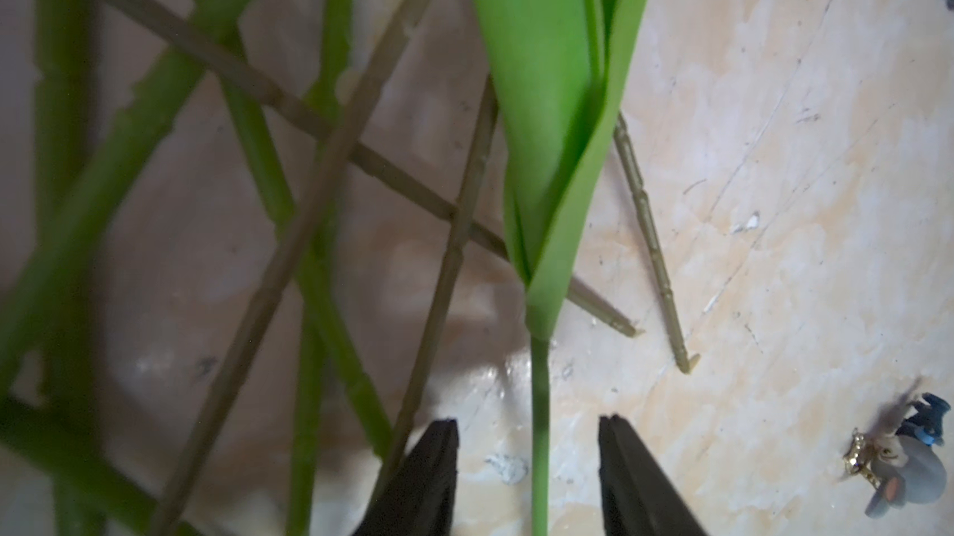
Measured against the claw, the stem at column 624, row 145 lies right.
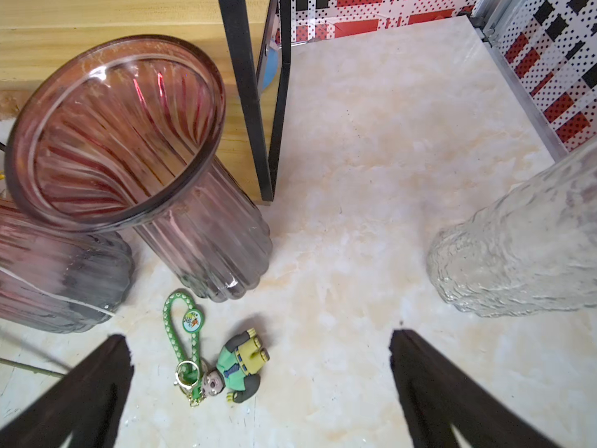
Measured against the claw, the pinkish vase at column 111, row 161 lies left.
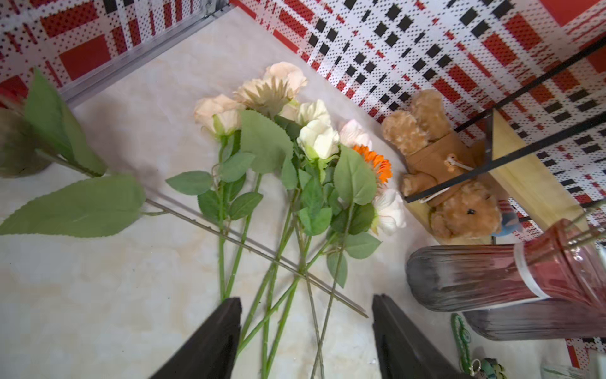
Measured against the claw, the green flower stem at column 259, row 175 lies left.
